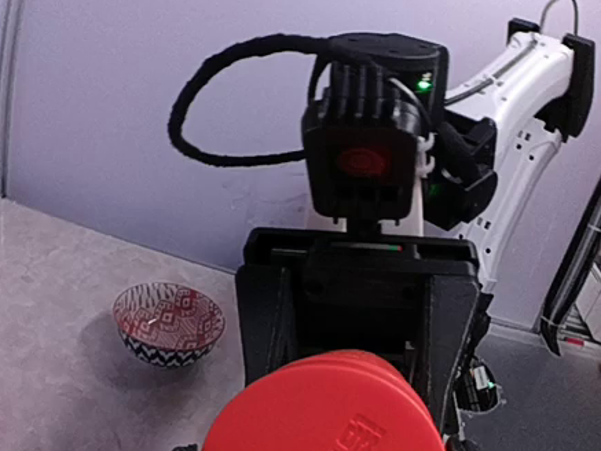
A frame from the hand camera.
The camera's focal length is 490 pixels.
does the spot at [581, 15] sit further than 1000 millimeters away from the lens
Answer in JSON.
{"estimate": false}

Find the distance between the spot at [570, 347] and the camera. I need it in millimeters. Answer in JSON.
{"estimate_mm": 724}

What is the direct line distance between the spot at [29, 337] and the spot at [570, 347]? I need it in millimeters. Answer in JSON.
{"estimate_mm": 802}

